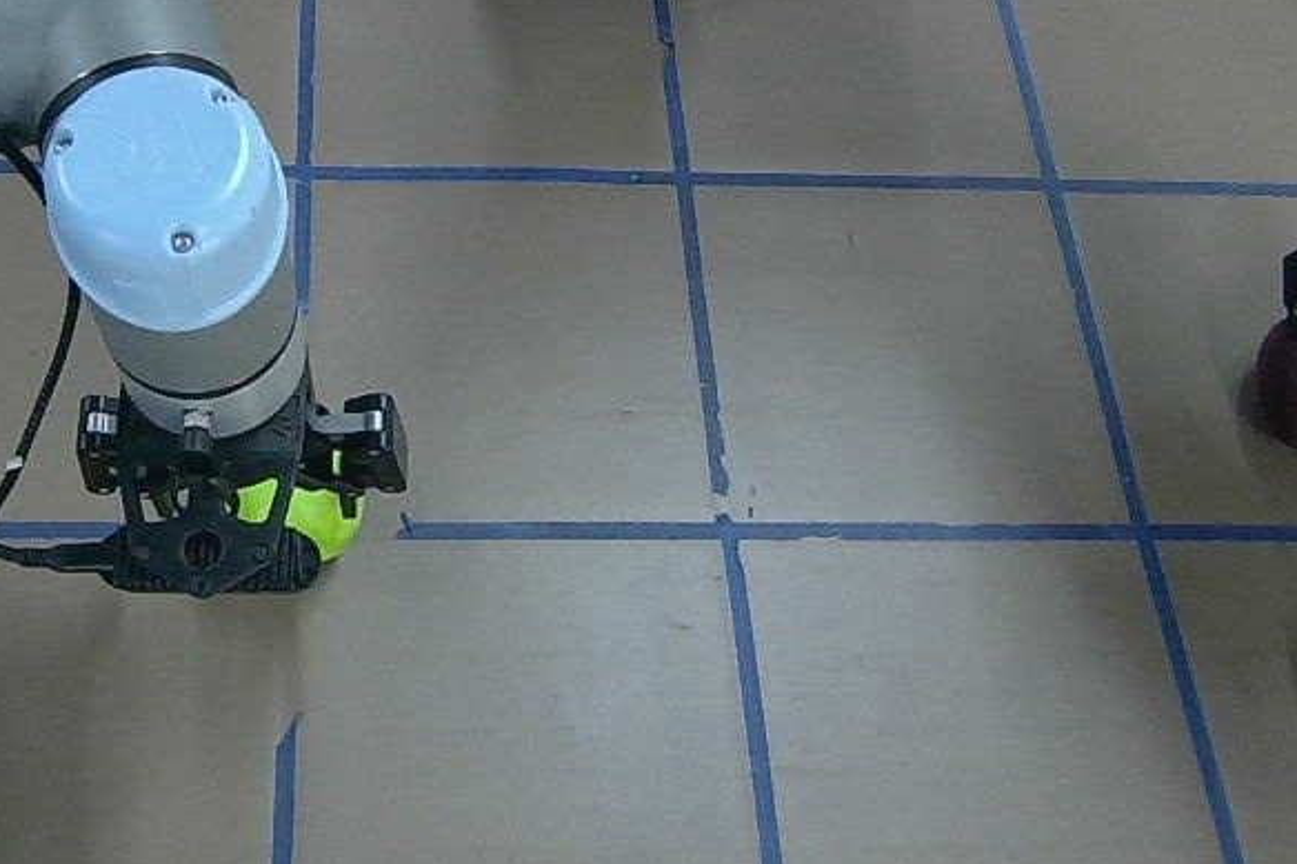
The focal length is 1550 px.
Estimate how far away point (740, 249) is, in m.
0.956
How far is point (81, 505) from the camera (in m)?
0.855
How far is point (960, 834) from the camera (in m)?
0.793
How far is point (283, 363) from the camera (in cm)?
59.2
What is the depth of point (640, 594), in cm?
84.5
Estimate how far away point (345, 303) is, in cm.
93.0
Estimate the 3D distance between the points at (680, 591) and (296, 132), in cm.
37.5
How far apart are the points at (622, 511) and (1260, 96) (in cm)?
54.5
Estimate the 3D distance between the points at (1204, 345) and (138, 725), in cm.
66.7
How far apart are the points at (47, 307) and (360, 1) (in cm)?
30.0
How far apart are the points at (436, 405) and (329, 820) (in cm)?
24.0
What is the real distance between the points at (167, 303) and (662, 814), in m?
0.435
